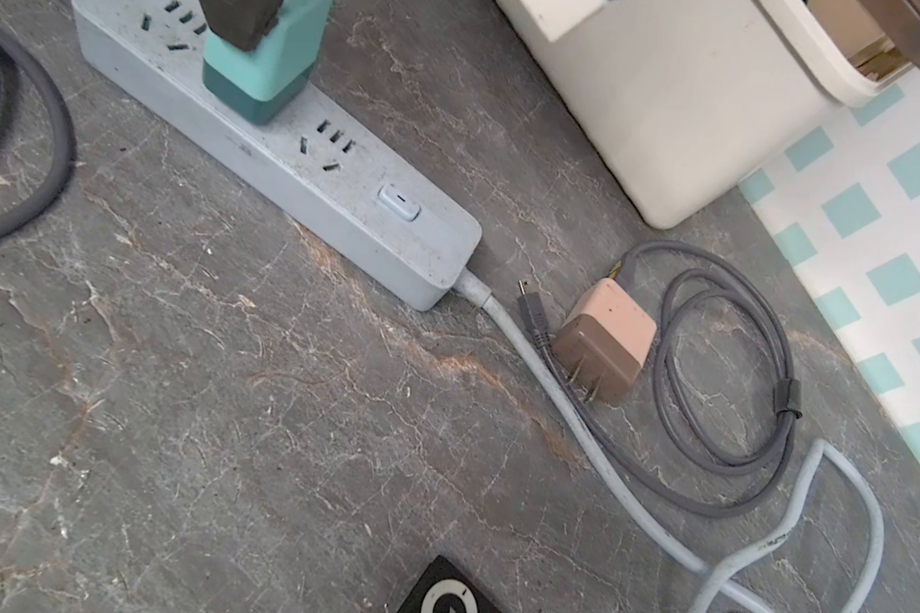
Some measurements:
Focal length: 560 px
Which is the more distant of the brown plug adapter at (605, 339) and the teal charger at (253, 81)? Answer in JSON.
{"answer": "brown plug adapter"}
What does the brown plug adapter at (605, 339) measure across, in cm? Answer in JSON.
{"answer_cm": 4.4}
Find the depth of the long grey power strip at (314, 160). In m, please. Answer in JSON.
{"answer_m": 0.231}
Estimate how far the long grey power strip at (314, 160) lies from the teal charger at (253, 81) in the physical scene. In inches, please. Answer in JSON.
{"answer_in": 1.5}
